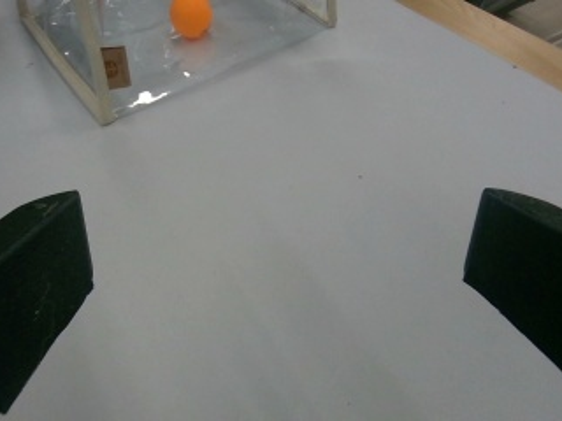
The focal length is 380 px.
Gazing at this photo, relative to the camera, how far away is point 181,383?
0.188m

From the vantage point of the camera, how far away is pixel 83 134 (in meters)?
0.286

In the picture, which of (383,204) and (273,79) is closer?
(383,204)

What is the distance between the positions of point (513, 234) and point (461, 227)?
183 mm

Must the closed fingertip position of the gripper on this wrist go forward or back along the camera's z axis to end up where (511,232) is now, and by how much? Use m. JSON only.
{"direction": "back", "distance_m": 0.030}

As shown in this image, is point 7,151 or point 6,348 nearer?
point 6,348

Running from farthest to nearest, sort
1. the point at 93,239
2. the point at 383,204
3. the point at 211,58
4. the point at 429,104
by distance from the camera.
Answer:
the point at 211,58, the point at 429,104, the point at 383,204, the point at 93,239

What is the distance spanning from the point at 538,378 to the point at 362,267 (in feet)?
0.329

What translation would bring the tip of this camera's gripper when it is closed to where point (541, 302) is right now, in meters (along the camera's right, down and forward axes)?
(0.051, 0.009, -0.035)

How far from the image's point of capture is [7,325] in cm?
5.8

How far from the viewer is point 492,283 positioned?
3.47 inches

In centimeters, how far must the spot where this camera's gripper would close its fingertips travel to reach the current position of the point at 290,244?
12.7

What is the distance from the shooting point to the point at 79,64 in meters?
0.335

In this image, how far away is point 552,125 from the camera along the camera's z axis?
0.311 metres

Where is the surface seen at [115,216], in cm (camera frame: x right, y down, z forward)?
(-11.0, 0.4, 24.3)

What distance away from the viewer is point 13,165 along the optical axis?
264mm

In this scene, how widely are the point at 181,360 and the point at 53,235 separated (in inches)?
5.66

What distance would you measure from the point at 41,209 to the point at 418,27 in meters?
0.406

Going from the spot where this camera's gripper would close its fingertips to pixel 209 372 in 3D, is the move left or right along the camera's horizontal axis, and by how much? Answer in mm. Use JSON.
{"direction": "left", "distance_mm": 36}

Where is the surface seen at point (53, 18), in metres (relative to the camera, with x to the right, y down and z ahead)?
(-0.241, -0.204, 0.383)

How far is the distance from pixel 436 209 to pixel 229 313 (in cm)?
15.1

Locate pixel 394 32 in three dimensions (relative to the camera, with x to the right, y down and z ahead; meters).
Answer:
(0.109, -0.174, 0.381)

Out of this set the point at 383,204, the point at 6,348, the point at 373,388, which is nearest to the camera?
the point at 6,348

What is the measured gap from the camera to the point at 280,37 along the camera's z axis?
37.0cm

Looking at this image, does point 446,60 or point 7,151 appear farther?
point 446,60

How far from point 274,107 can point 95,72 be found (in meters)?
0.137

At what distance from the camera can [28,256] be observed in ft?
0.209
